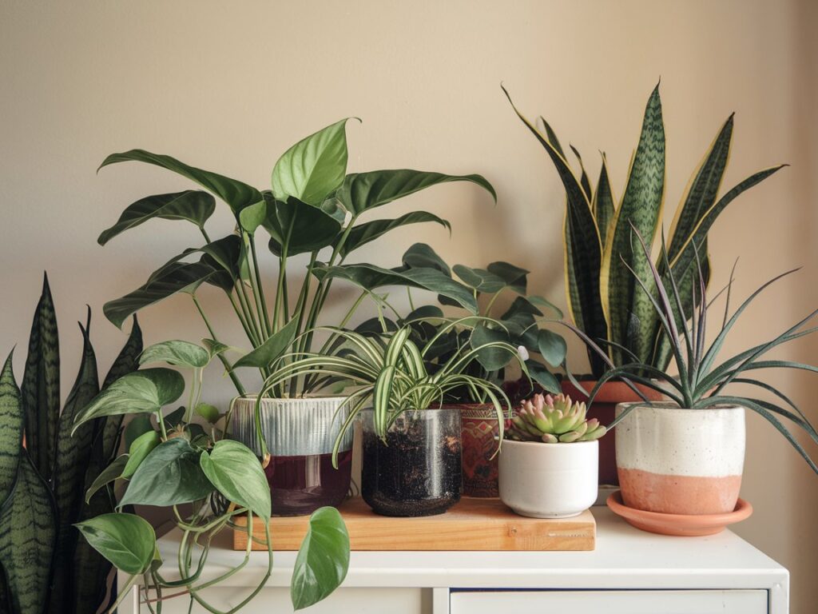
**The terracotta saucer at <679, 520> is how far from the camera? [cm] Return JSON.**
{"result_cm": 111.8}

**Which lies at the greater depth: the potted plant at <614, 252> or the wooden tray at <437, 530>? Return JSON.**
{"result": "potted plant"}

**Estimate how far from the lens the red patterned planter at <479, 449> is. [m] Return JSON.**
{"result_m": 1.227}

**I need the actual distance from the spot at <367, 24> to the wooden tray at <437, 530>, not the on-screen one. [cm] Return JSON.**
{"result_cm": 72.0}

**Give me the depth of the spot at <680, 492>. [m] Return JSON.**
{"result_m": 1.127}

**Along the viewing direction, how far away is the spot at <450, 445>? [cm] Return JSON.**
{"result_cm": 113.5}

